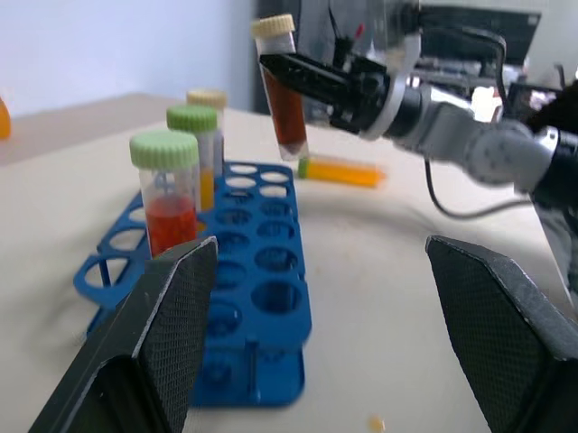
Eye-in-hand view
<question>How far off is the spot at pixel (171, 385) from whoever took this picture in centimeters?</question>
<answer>6.7</answer>
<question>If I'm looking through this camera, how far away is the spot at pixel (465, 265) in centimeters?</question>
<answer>8.0</answer>
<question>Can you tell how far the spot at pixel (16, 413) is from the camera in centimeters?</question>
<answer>17.2</answer>
